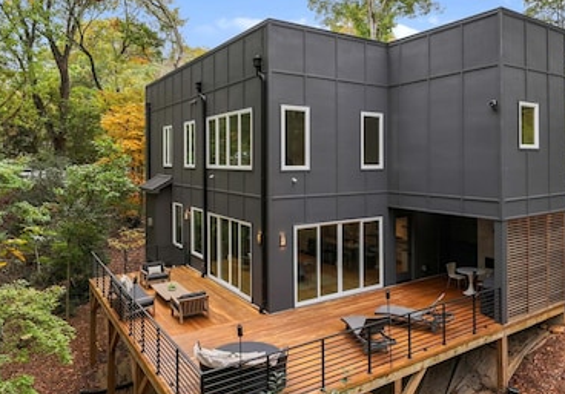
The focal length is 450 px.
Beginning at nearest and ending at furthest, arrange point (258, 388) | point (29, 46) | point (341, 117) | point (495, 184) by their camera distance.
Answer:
point (258, 388), point (495, 184), point (341, 117), point (29, 46)

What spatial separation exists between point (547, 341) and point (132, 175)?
17992 mm

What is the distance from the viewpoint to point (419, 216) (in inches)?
446

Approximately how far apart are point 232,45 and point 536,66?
22.8 feet

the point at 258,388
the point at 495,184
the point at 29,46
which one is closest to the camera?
the point at 258,388

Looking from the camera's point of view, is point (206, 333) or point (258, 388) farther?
point (206, 333)

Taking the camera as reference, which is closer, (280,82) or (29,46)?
(280,82)

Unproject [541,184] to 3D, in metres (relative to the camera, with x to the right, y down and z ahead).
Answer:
(5.57, -0.26, 9.10)

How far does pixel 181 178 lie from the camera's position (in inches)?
594

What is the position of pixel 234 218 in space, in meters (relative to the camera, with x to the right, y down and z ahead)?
(-1.15, 0.56, 11.25)

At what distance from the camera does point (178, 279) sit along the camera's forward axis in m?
12.7

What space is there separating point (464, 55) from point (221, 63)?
5989mm

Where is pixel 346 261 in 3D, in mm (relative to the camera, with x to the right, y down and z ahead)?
(1568, 1567, 10587)

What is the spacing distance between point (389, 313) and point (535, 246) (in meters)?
3.72

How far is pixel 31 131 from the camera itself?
81.9 feet

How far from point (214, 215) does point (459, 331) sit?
7.13 metres

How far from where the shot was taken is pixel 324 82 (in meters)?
10.2

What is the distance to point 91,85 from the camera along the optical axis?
28059mm

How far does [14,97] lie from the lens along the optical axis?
23070 mm

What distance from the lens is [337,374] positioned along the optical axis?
22.0ft

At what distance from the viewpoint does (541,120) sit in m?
9.17

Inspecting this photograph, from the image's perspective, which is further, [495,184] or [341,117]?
[341,117]

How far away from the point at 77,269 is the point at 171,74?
754 centimetres
